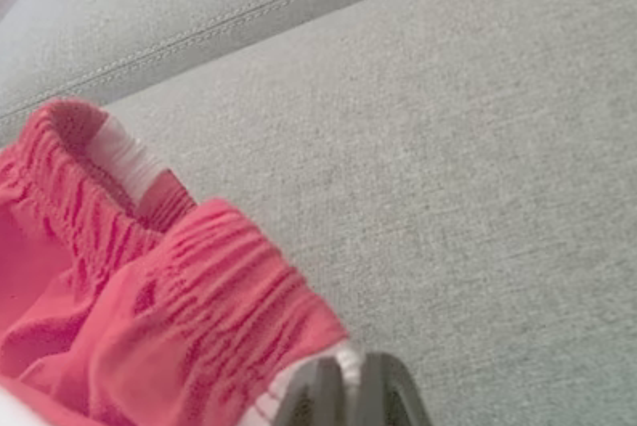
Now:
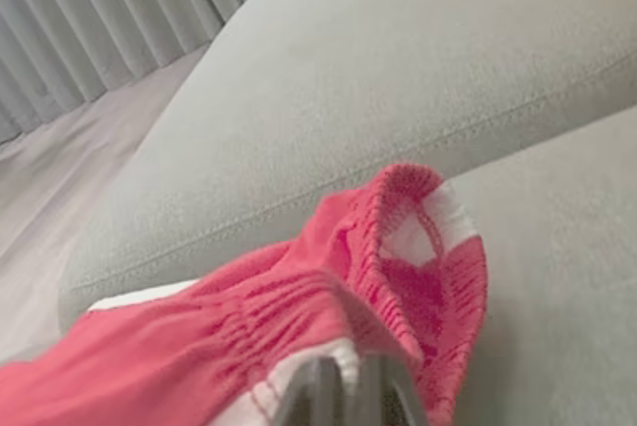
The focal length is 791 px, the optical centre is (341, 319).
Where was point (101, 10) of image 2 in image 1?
out of view
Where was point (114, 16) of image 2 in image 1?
out of view
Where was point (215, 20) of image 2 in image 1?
out of view
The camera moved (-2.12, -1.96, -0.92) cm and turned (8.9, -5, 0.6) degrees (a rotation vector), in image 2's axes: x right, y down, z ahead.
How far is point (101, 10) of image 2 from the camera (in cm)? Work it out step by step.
Match in image 1: out of view, so can't triangulate
Depth by eye ≈ 366.5 cm
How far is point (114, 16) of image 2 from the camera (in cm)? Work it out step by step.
Match in image 1: out of view, so can't triangulate
Depth by eye ≈ 367.8 cm
